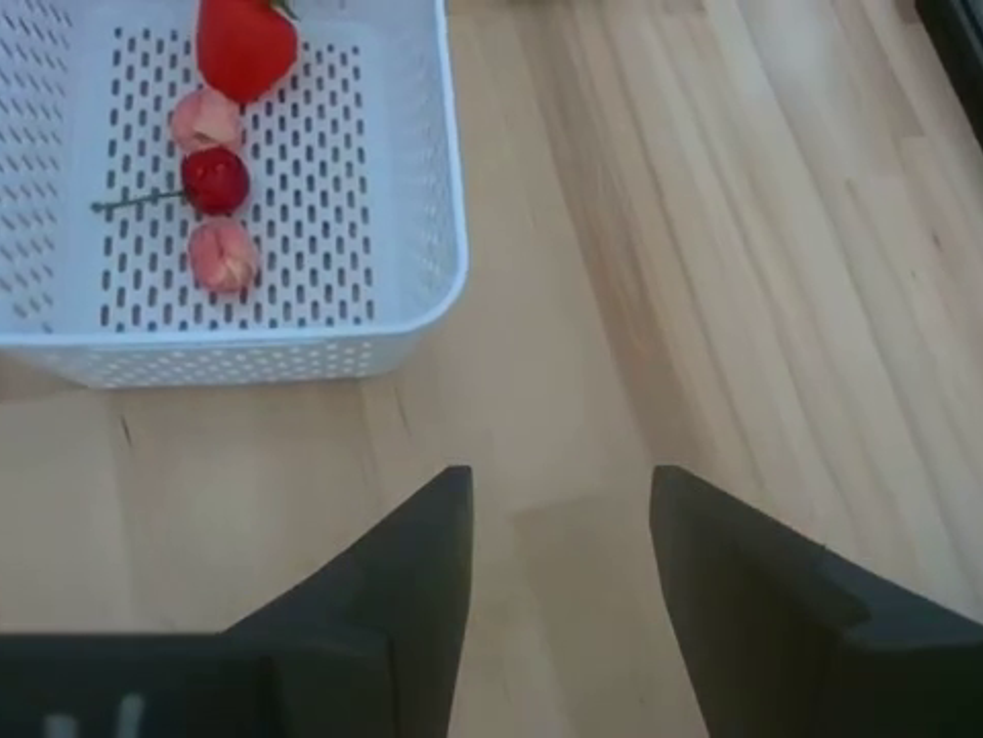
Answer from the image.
Operator: How far would my fingertips travel in a straight line to get to the small red fruit near 224,255, in inches? A rough figure will do. Tell me briefly.
Robot: The small red fruit near 224,255 sits 8in from the gripper's fingertips.
